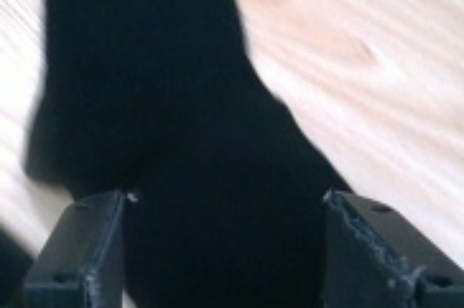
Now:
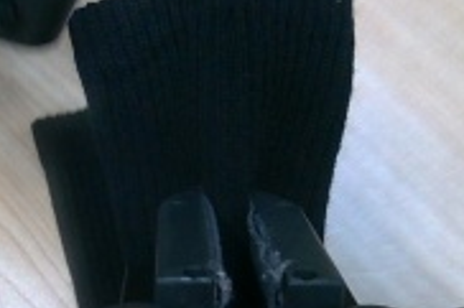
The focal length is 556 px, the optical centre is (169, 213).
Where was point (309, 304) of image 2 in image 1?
on the gripper
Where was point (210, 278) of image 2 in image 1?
on the gripper
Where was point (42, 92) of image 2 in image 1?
out of view
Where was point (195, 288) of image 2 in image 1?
on the gripper
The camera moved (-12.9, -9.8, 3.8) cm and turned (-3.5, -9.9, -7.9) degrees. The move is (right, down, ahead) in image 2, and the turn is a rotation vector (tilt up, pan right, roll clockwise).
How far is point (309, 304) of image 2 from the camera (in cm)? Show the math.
Same point in image 1: it moves with the camera, so can't triangulate
Estimated depth ≈ 7.7 cm
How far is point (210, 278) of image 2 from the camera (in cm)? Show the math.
Same point in image 1: it moves with the camera, so can't triangulate
Estimated depth ≈ 7.8 cm
